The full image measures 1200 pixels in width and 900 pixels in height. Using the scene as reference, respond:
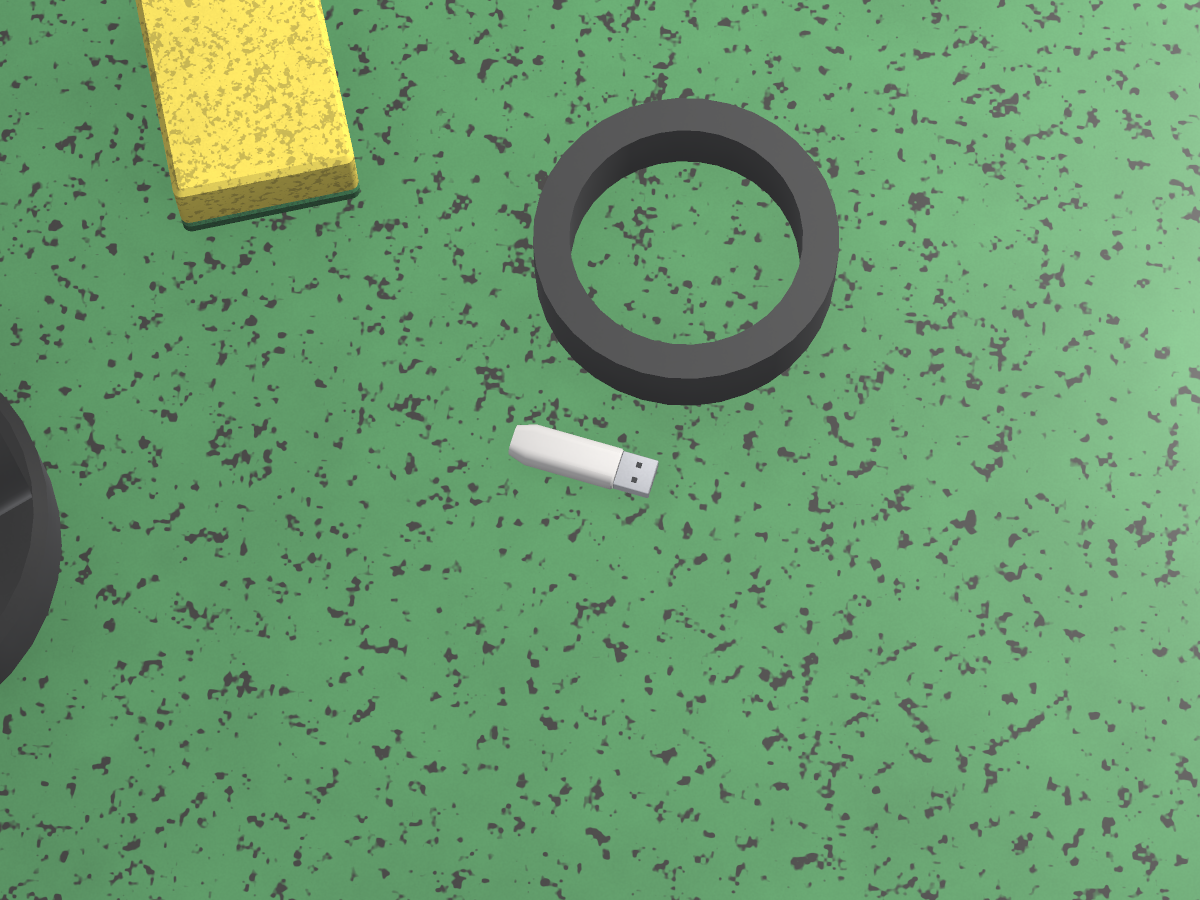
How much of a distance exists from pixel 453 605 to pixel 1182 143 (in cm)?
29.1

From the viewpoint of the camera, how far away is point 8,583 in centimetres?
107.8

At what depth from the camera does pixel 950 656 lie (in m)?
1.103

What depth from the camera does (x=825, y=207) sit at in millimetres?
1132

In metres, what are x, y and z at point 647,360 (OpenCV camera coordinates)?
(0.015, -0.029, 1.113)

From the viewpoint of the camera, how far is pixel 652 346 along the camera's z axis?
3.658 feet

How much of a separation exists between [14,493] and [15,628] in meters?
0.081

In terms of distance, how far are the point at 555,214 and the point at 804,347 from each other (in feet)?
0.303

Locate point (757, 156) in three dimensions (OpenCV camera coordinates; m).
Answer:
(0.052, -0.096, 1.141)

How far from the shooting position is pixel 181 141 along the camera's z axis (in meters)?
1.135

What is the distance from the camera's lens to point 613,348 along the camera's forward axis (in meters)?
1.115

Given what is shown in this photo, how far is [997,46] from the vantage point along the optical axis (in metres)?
1.178

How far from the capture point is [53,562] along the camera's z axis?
1.101 metres

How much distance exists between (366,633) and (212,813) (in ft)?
0.247

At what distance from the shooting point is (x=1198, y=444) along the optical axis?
1127 millimetres

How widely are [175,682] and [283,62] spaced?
8.19 inches

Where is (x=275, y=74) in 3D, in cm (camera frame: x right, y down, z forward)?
(-10.7, -12.4, 114.3)

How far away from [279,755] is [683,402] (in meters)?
0.174
